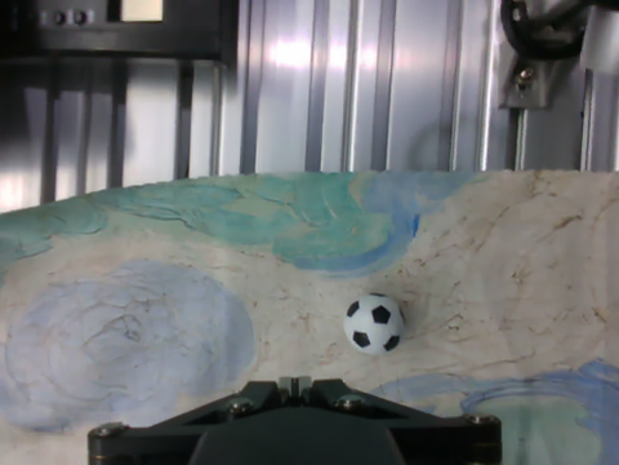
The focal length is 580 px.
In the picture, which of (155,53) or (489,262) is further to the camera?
(489,262)

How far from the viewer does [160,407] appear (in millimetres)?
349

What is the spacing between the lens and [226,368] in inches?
13.73

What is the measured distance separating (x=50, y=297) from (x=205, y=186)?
11.3cm

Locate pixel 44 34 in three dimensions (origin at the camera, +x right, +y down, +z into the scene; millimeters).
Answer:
(-136, -101, 298)

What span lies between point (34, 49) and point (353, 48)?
17.5 centimetres

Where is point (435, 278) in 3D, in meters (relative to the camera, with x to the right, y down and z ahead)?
(0.075, 0.027, 0.348)

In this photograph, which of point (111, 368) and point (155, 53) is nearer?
point (155, 53)

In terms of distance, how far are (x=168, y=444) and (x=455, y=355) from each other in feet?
0.876

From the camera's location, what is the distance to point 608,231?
0.347 metres

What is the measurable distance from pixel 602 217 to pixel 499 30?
126mm

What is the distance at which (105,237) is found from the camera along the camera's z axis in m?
0.345

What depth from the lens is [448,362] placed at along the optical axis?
0.350m

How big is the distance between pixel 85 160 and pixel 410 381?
0.769ft

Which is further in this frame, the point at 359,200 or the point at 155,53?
the point at 359,200

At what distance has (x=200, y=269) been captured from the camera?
0.347 metres

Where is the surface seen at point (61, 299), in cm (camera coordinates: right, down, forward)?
(-14.7, 3.9, 34.6)

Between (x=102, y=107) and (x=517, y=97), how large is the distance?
0.244 metres

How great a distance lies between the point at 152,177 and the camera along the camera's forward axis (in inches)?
13.67

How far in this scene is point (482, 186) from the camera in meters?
0.346

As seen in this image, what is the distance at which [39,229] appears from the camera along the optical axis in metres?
0.341
